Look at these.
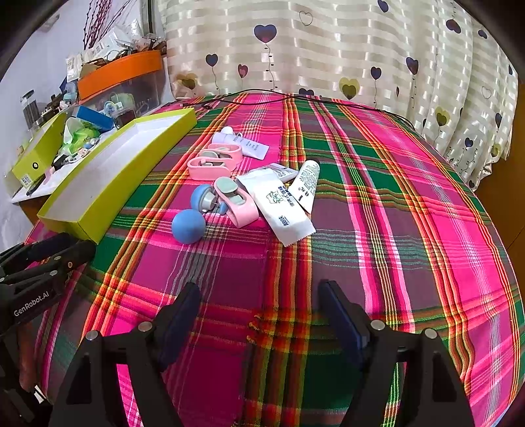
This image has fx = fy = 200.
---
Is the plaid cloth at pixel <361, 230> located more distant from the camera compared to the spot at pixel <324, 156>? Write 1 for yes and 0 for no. 0
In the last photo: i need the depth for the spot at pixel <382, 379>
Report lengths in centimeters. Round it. about 4 cm
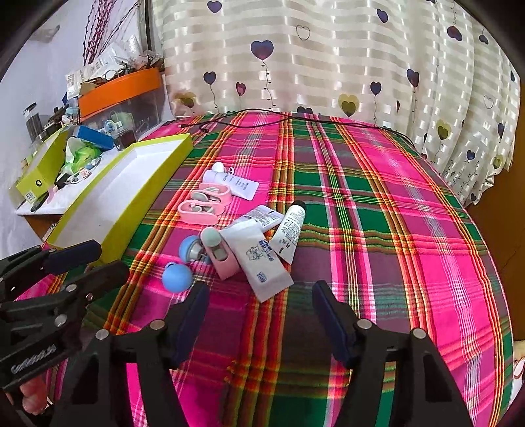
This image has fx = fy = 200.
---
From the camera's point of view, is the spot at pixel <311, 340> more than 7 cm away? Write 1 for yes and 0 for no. 1
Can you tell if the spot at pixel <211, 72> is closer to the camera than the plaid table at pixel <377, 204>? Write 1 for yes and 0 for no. 0
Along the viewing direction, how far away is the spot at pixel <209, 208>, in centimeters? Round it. about 22 cm
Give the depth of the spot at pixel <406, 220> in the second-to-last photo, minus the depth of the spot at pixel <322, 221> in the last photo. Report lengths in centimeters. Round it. -5 cm
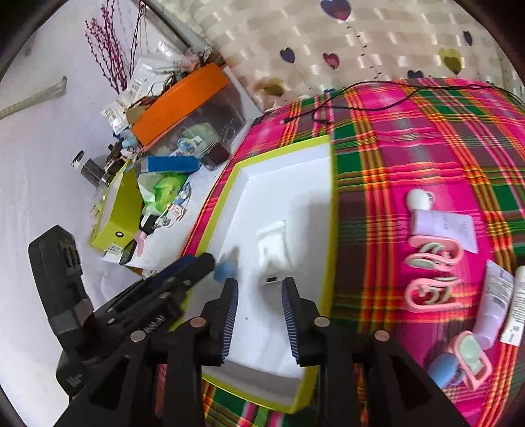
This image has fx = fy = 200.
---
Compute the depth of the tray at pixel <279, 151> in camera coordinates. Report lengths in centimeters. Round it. about 26 cm
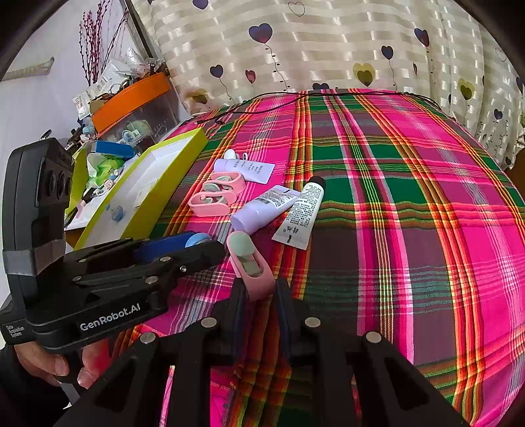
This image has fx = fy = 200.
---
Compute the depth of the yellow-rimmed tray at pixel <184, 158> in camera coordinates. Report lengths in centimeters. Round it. about 28 cm
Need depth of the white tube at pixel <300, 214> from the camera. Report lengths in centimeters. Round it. about 16 cm
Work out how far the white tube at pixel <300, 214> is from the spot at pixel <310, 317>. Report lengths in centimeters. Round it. about 9 cm
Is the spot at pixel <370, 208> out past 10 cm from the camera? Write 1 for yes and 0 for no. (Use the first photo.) 1
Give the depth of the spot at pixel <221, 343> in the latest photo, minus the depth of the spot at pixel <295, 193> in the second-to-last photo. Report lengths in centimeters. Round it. -17 cm
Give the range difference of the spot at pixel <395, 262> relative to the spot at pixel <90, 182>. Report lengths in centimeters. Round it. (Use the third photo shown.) about -49 cm
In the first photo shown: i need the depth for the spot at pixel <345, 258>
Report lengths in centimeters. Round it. about 14 cm
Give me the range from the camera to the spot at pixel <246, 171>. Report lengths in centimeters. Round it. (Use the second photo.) about 29 cm
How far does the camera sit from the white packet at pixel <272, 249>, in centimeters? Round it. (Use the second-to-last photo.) about 20 cm
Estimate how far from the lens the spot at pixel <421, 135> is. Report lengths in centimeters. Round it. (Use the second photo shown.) about 47 cm
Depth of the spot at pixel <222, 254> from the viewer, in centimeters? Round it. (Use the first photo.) about 14 cm
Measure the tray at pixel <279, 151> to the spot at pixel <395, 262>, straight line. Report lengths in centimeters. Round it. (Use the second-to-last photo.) about 20 cm
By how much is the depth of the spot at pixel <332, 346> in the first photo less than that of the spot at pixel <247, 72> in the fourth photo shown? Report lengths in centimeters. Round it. 37 cm
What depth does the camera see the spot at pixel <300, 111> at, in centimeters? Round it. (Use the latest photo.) about 35 cm
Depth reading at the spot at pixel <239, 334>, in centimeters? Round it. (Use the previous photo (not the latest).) about 17 cm
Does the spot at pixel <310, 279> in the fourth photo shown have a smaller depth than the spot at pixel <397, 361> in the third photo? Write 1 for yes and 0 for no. 0
